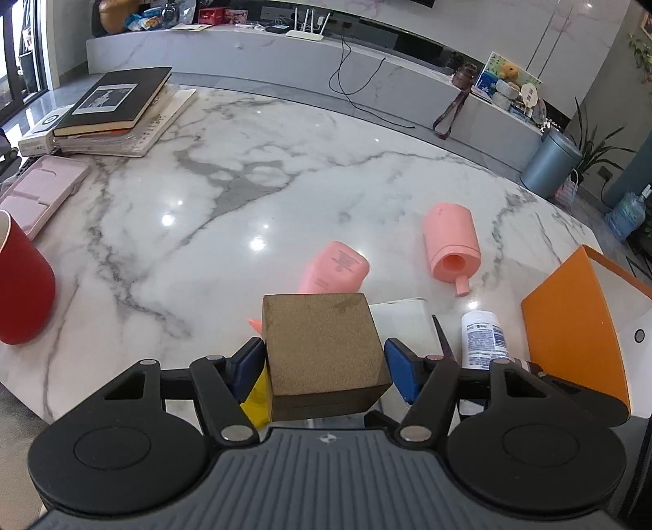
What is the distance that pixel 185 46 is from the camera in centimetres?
128.1

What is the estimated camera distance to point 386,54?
4.463 ft

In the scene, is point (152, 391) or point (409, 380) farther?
point (409, 380)

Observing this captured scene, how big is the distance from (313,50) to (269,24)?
0.394 meters

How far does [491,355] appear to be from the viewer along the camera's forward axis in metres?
0.227

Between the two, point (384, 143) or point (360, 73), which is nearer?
point (384, 143)

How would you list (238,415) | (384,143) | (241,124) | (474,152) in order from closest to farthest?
1. (238,415)
2. (241,124)
3. (384,143)
4. (474,152)

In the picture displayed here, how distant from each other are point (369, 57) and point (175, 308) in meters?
1.580

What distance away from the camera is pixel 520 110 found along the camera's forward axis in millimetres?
1369

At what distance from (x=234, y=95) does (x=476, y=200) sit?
46.1 centimetres

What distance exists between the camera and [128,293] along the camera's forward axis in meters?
0.227

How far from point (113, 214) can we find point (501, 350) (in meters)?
0.410

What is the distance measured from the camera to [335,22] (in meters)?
1.313

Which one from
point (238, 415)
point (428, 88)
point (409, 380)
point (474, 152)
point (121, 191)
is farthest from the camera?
point (474, 152)

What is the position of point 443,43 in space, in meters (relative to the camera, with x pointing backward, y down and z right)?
(-1.292, -1.320, 0.669)

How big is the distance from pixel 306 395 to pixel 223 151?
0.347 meters

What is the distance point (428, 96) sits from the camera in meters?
1.383

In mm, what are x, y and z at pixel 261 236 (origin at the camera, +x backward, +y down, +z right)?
(-296, -36, -66)

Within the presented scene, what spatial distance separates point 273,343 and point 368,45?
184.0cm

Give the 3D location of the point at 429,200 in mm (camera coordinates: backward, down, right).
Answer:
(-398, -100, 141)

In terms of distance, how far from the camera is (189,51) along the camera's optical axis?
51.62 inches

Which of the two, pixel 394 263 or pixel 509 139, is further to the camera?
pixel 509 139

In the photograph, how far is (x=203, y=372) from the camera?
9.1 cm
